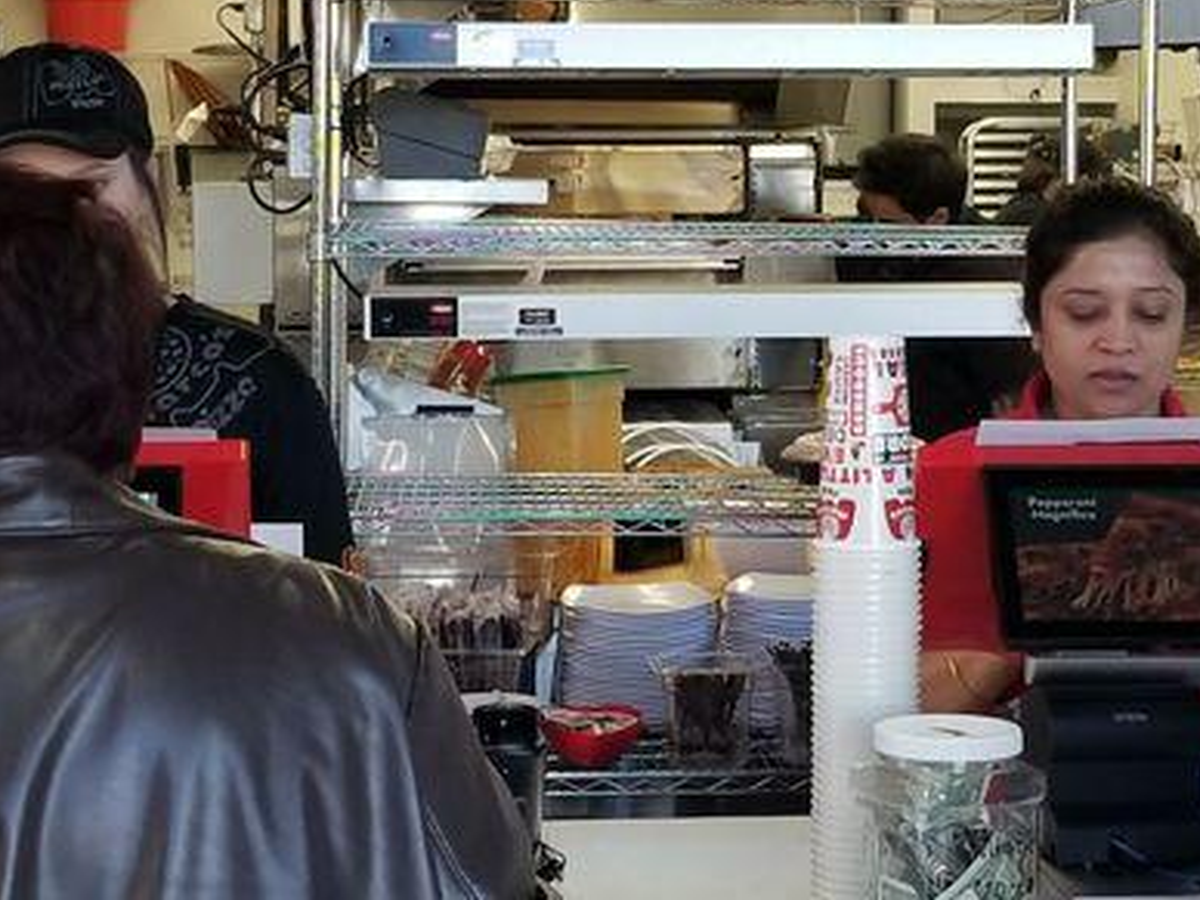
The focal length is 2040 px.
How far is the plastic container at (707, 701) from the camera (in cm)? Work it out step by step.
Endpoints: (707, 652), (707, 767)
Physical size ≈ 13.1 cm
Apparent size = 767 - 652 = 115 px
Distance = focal length × physical size / apparent size = 2040 × 13.1 / 115 = 232.4 cm
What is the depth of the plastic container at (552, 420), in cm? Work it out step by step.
Endpoints: (494, 391), (624, 391)
Physical size ≈ 22.9 cm
Apparent size = 624 - 494 = 130 px
Distance = focal length × physical size / apparent size = 2040 × 22.9 / 130 = 359.4 cm
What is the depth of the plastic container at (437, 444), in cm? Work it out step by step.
Endpoints: (365, 445), (509, 444)
Physical size ≈ 23.0 cm
Apparent size = √((509 - 365)² + (445 - 444)²) = 144 px
Distance = focal length × physical size / apparent size = 2040 × 23.0 / 144 = 325.8 cm
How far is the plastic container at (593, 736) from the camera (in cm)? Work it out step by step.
Endpoints: (543, 730), (643, 727)
Physical size ≈ 11.3 cm
Apparent size = √((643 - 543)² + (730 - 727)²) = 100 px
Distance = focal length × physical size / apparent size = 2040 × 11.3 / 100 = 230.5 cm
